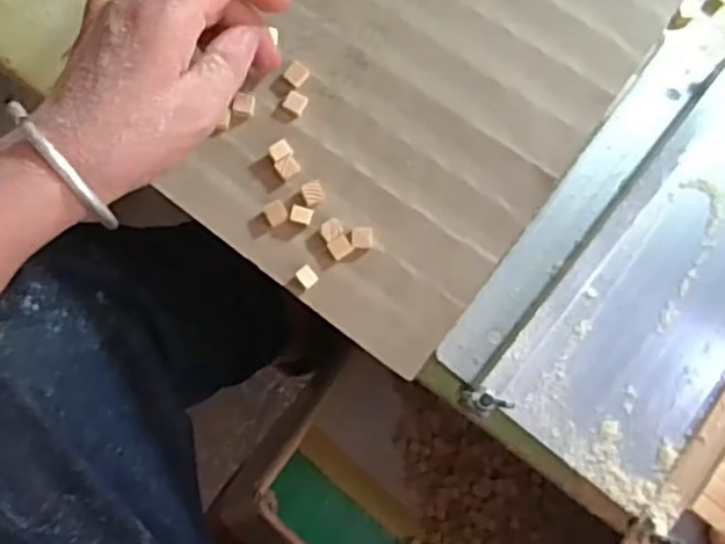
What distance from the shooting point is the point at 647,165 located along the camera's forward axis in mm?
401

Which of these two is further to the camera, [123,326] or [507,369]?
[123,326]

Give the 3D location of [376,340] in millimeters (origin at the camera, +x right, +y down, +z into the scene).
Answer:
(6, 34, 383)

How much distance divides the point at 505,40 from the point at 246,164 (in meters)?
0.158

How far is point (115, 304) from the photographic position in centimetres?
45.0

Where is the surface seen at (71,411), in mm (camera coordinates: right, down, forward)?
(-159, 75, 400)

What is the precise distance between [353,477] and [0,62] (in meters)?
0.489

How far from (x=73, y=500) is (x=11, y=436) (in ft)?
0.159

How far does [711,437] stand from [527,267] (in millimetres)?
123

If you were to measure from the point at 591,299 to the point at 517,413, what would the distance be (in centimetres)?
7.1

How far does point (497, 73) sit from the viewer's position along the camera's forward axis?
1.321 feet

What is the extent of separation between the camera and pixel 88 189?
304 millimetres

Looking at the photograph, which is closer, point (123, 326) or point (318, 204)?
point (318, 204)

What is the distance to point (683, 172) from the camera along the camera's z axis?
0.411 metres

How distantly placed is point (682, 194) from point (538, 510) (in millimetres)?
437

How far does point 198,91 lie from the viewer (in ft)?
1.059

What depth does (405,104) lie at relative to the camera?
400mm

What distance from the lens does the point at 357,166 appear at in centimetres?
39.4

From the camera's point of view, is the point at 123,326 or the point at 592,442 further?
the point at 123,326

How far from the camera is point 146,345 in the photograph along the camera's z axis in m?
0.474

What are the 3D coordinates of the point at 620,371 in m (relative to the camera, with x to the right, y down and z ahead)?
(0.131, 0.050, 0.397)
